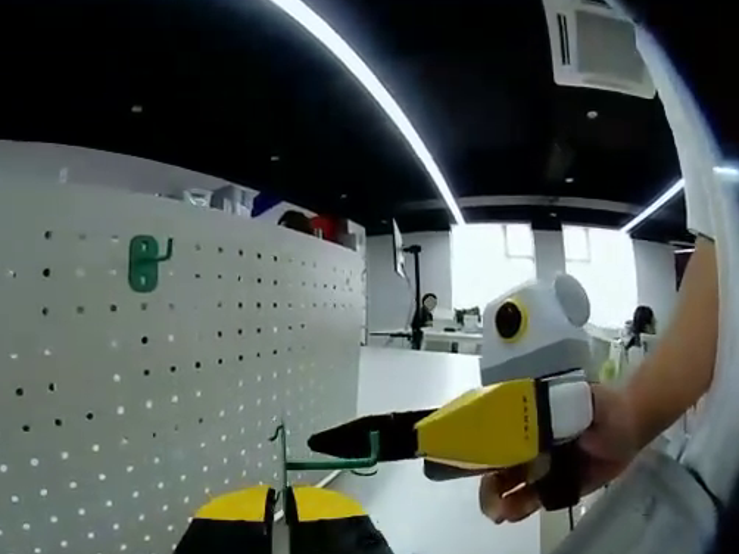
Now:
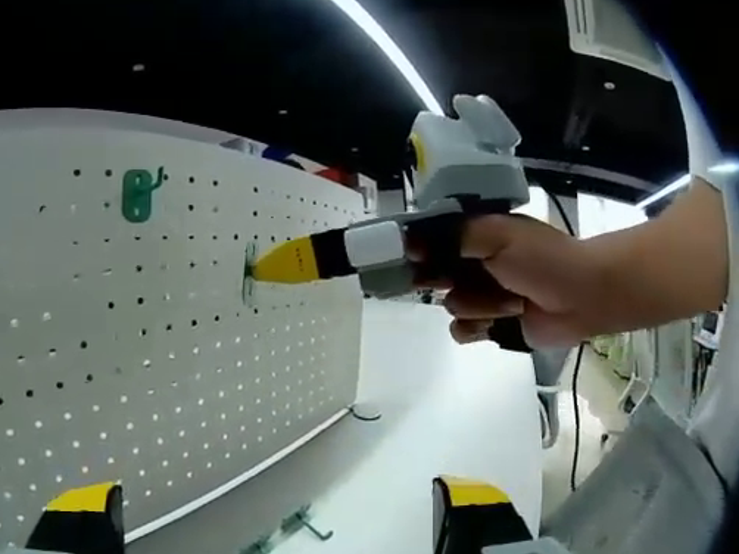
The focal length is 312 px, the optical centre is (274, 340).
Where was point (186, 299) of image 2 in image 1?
[191, 369]
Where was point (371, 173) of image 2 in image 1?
[360, 219]
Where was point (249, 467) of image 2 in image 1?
hidden
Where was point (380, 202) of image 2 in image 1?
[368, 247]
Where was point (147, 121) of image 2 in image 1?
[143, 163]
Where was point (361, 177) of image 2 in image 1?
[350, 224]
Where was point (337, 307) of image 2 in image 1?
[335, 368]
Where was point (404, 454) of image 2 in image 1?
[402, 509]
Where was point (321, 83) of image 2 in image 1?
[313, 129]
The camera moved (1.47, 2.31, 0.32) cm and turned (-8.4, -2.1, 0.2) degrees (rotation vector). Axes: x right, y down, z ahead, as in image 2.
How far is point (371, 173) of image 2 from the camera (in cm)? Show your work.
In image 1: (360, 219)
Lens distortion: too large to triangulate
Depth: about 437.3 cm
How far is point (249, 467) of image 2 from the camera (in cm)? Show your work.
In image 1: hidden, so can't triangulate
Depth: about 36.4 cm
